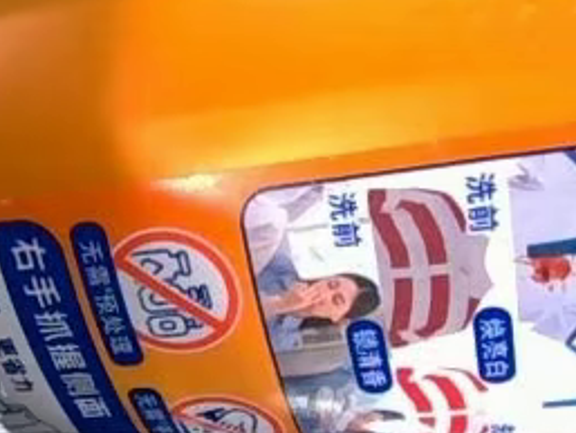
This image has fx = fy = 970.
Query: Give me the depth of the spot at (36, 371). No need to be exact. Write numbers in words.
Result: Fourteen centimetres.
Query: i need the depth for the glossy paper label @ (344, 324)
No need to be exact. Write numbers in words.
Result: Thirteen centimetres.
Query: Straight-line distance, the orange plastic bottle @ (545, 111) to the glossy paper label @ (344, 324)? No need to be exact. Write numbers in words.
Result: Four centimetres.
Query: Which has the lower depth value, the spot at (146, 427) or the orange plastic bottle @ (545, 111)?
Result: The orange plastic bottle @ (545, 111).
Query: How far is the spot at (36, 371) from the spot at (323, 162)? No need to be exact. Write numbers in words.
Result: Five centimetres.
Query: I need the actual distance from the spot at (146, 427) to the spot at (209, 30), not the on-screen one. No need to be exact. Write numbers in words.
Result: Six centimetres.
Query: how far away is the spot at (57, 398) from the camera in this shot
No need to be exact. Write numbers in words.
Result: Fourteen centimetres.
